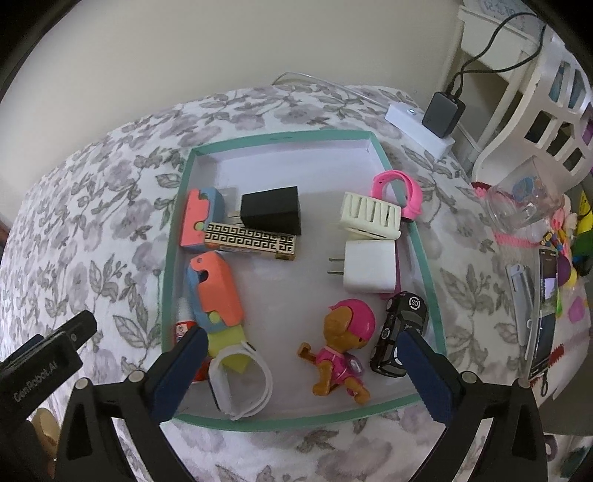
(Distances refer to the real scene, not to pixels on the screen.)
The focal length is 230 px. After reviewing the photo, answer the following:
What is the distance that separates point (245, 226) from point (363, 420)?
0.656 feet

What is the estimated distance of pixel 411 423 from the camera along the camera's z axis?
15.0 centimetres

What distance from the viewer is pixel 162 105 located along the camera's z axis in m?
0.345

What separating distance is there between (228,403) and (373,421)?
0.122 metres

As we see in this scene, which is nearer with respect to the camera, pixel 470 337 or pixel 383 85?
pixel 470 337

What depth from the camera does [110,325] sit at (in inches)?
7.20

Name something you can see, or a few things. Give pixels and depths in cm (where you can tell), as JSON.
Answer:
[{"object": "white band", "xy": [241, 386]}, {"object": "red-capped tube", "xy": [183, 320], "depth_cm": 17.2}, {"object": "toy car", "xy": [398, 335]}, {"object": "tray", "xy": [296, 421], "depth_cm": 14.0}]

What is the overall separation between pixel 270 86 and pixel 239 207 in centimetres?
30.5

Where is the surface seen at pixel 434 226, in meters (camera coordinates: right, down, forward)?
(0.154, -0.040, 0.228)

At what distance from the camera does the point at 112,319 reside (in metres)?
0.186

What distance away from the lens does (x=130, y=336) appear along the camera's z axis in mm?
180

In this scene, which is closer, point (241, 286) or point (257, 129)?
point (241, 286)

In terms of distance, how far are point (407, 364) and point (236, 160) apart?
0.907ft

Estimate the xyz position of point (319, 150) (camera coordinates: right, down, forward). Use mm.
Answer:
(23, -140, 265)

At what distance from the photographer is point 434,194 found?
24.7 centimetres

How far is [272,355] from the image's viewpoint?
177mm

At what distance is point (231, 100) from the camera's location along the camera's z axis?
329mm
